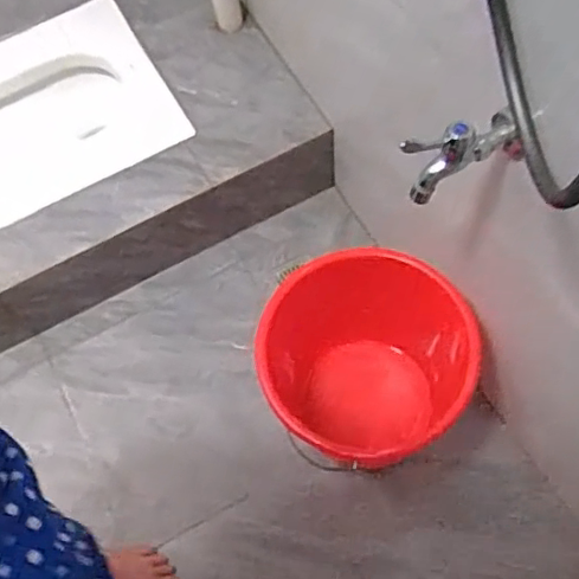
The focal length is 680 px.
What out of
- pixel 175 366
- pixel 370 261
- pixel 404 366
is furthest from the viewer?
pixel 175 366

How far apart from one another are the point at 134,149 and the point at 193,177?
0.31m

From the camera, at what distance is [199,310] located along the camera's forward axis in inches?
51.78

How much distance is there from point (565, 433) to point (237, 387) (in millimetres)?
563

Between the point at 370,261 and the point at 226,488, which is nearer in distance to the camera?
the point at 370,261

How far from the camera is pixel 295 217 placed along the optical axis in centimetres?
139.9

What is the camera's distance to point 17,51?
1403mm

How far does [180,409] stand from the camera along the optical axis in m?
1.23

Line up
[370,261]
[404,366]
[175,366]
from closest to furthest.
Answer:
[370,261] → [404,366] → [175,366]

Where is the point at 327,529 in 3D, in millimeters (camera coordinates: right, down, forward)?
(62, 393, 1111)

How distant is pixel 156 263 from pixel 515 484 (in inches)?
30.14

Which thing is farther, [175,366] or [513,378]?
[175,366]

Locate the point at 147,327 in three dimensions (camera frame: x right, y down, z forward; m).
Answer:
(-0.269, 0.072, 1.292)

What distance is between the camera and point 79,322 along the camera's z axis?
1.29 meters

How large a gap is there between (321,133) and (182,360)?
485mm

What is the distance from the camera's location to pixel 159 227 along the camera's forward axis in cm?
125.9

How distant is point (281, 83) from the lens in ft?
4.27

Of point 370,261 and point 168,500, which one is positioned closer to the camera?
point 370,261

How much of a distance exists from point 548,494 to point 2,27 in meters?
1.36

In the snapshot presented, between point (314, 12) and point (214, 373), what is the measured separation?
655 millimetres

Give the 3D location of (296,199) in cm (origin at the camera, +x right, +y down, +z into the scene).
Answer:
(1.4, -18.2, 138.3)

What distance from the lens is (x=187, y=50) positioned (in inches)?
53.23

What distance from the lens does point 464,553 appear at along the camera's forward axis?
1.09 m
